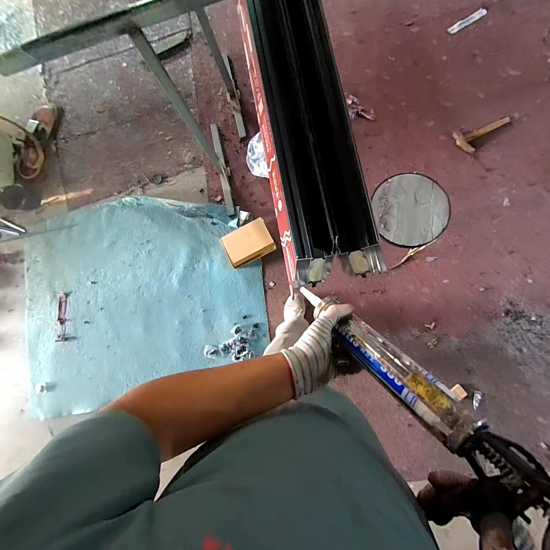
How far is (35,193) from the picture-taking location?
1.733m

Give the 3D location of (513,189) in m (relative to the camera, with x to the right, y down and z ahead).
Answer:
(1.303, -0.468, 1.401)

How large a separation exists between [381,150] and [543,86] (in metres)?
0.901

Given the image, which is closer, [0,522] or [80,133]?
[0,522]

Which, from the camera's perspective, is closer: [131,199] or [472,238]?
[472,238]

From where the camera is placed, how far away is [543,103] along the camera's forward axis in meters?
1.421

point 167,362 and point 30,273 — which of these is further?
point 30,273

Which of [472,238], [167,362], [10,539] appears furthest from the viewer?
[167,362]

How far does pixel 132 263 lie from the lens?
162.3 centimetres

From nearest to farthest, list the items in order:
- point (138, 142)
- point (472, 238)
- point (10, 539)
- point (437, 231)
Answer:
point (10, 539)
point (437, 231)
point (472, 238)
point (138, 142)

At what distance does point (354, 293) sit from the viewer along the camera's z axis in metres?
1.411

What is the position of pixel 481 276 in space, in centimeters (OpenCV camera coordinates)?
(108.8, 1.0, 135.2)

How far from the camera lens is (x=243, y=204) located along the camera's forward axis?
1.596m

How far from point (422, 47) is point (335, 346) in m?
2.017

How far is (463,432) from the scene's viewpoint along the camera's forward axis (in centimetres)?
25.9

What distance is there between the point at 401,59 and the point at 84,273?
2406 mm

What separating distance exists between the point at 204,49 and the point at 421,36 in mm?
1357

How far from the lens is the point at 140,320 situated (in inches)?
62.13

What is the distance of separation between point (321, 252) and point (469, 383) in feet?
4.380

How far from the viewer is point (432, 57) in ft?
4.991

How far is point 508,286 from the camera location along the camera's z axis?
4.375 ft

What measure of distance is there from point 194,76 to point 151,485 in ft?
7.011

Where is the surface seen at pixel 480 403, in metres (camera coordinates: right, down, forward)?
(1.025, 0.642, 1.282)
